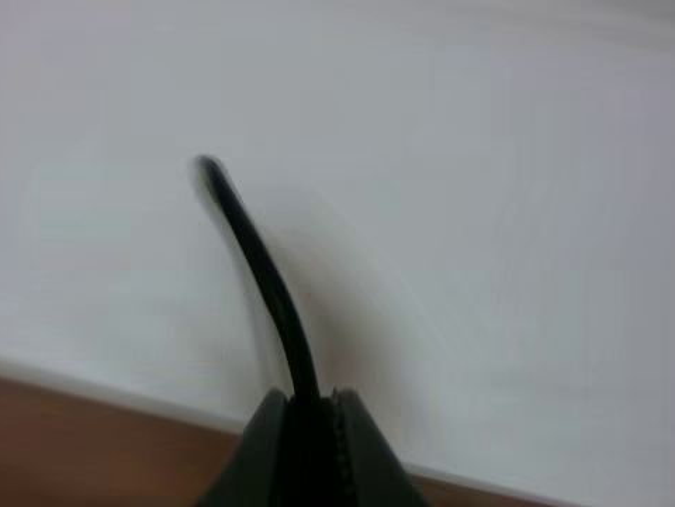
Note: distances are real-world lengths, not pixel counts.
Calculate the distance from the spot at pixel x=79, y=387 to the spot at pixel x=121, y=383.

0.037 m.

Depth estimate for the spot at pixel x=146, y=382, please.

0.390 m.

i need the depth for the spot at pixel x=207, y=406

0.398 m.

